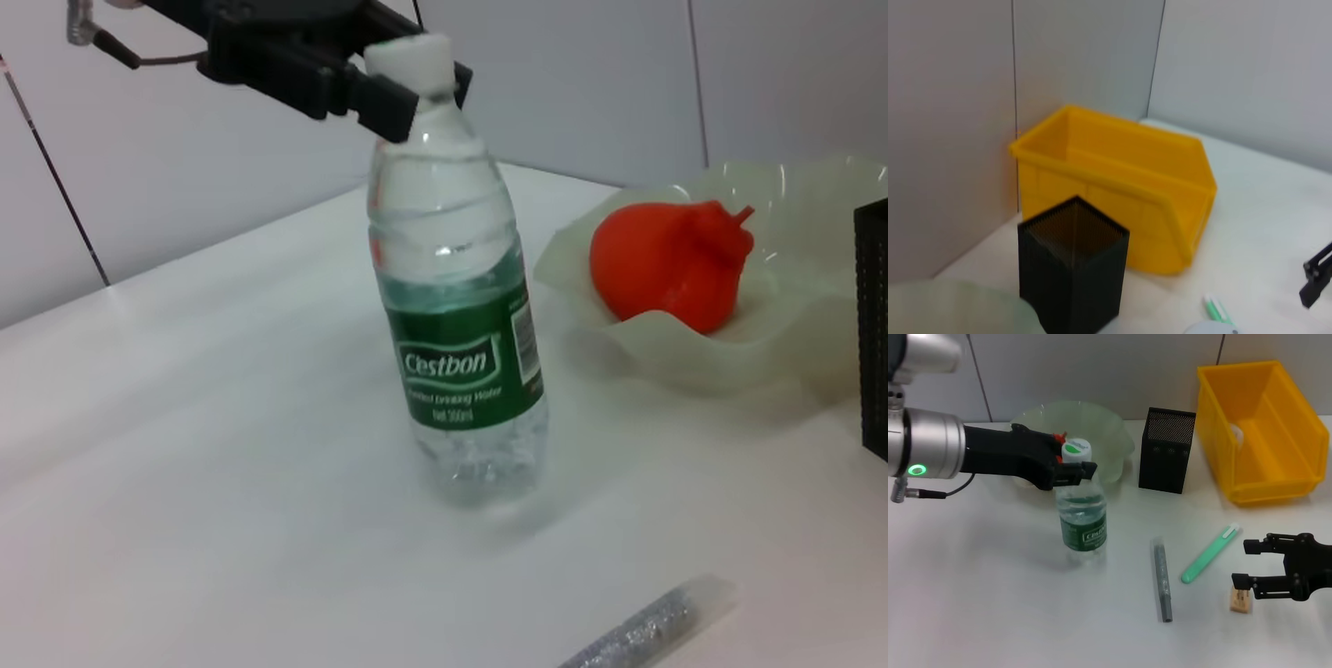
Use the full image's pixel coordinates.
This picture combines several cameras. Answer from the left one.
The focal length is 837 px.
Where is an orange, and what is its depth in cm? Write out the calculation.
Location: (671, 264)
Opposite edges: (591, 248), (741, 272)
Apparent size = √((741 − 591)² + (272 − 248)²) = 152 px
Actual size ≈ 8.3 cm
Distance = focal length × actual size / apparent size = 837 × 8.3 / 152 = 45.7 cm
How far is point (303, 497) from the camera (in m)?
0.434
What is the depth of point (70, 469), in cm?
52.1
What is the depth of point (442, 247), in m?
0.327
